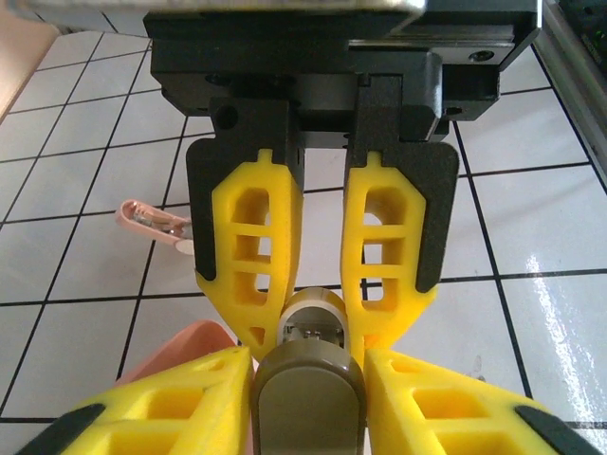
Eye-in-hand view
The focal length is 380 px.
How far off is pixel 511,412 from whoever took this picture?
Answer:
62 millimeters.
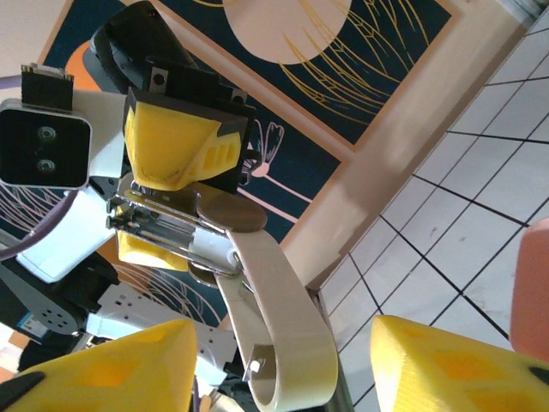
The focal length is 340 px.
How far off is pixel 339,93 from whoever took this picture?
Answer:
695 millimeters.
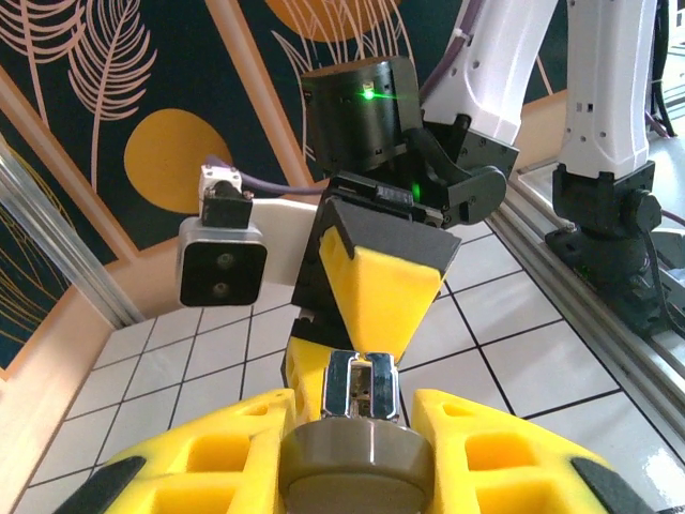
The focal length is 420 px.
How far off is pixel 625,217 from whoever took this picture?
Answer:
407 millimeters.
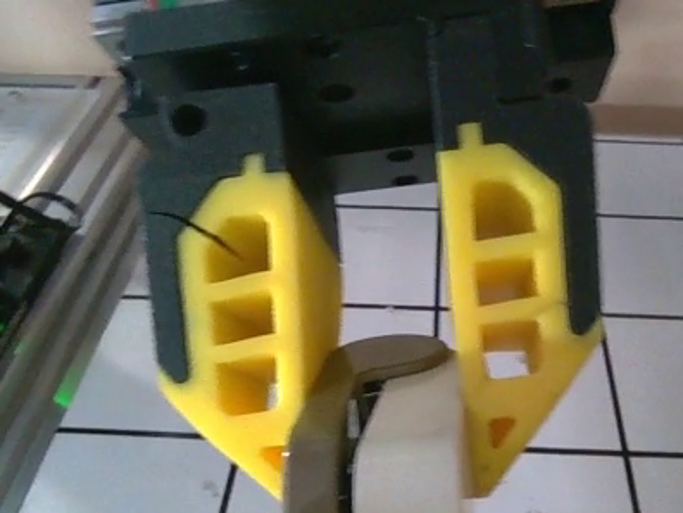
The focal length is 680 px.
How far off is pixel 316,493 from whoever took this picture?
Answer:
97 millimeters.
